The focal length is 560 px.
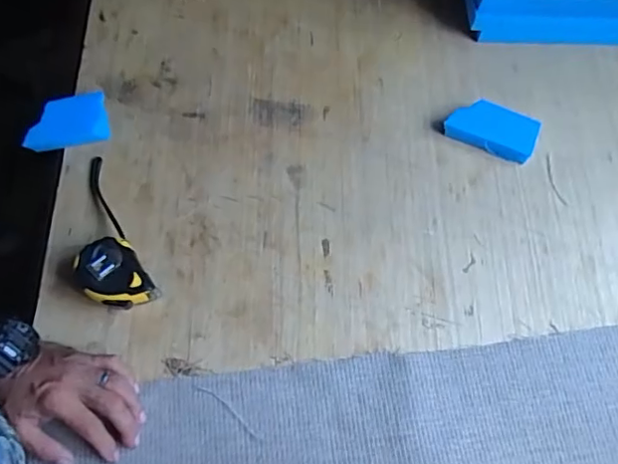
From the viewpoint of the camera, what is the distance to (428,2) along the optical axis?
0.828m

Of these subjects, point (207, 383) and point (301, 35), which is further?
point (301, 35)

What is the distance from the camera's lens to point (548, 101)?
2.505 feet

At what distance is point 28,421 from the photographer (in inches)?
21.18

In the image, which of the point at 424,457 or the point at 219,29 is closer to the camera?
the point at 424,457

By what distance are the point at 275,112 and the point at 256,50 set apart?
0.104 m

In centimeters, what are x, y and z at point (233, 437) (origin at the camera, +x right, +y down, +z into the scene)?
(-7.9, 21.3, 57.9)

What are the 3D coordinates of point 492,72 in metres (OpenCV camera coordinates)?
(0.255, -0.222, 0.774)

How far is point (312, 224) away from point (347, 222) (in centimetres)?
4.3

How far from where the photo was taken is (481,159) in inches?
28.59

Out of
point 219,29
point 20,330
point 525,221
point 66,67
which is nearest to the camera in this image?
point 20,330

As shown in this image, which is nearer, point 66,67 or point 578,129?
point 578,129

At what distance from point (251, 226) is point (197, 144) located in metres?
0.139

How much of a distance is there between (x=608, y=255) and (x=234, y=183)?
1.531ft

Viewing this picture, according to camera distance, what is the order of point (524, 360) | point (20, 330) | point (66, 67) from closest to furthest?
point (20, 330), point (524, 360), point (66, 67)

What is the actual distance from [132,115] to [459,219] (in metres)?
0.438

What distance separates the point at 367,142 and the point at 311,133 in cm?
7.4

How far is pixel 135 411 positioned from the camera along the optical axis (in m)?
0.568

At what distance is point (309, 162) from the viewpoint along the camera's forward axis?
71.3 centimetres

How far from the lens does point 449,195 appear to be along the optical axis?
2.312 feet

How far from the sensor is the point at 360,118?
74.5cm

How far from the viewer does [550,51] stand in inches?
31.40

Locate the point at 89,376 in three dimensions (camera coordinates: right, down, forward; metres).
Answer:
(-0.221, 0.145, 0.559)
